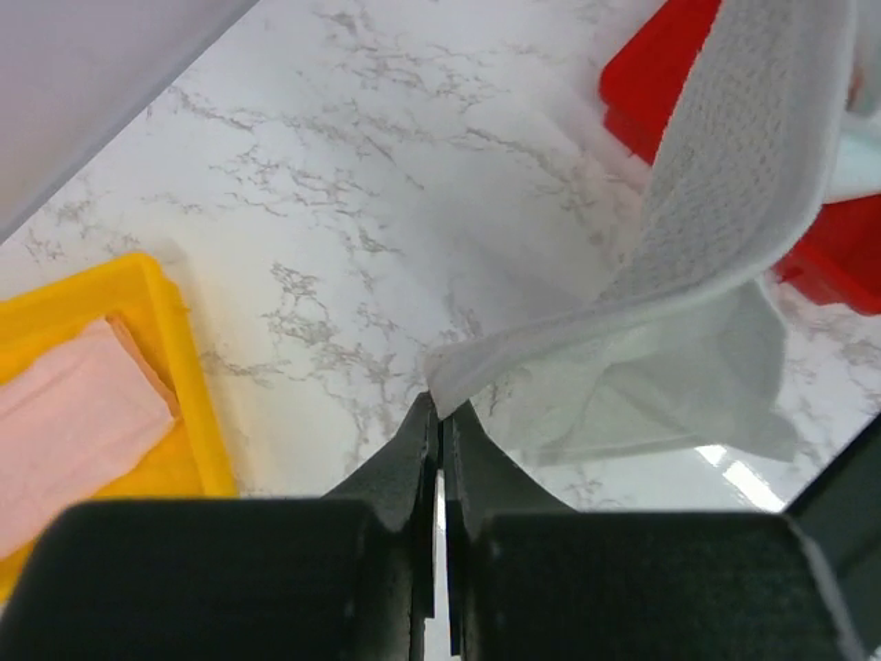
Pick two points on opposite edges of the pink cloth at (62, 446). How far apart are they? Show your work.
Actual size ≈ 13.2 cm
Opposite edges: (15, 378), (94, 492)
Size in the image = √((94 - 15)² + (492 - 378)²) = 139 px
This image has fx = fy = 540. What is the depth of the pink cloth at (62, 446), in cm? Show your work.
Depth = focal length · actual size / size in the image = 540 · 13.2 / 139 = 51.3 cm
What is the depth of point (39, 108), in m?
0.484
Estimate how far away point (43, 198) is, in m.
0.543
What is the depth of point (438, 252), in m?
0.509
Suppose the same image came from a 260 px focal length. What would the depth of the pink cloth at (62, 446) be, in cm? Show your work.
Depth = focal length · actual size / size in the image = 260 · 13.2 / 139 = 24.7 cm
